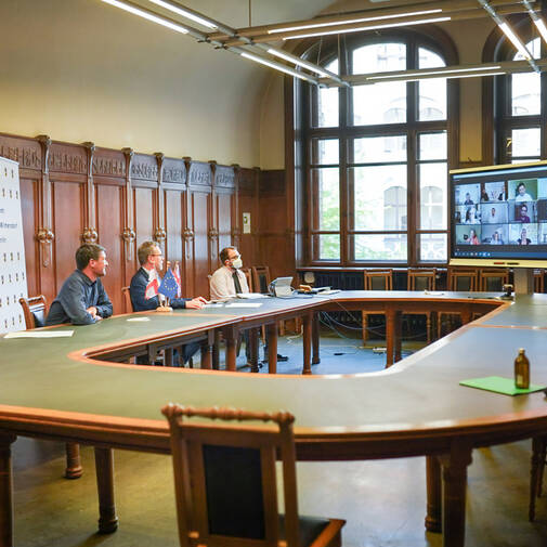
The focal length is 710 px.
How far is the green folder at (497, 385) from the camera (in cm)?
272.7
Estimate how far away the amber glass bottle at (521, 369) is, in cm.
267.8
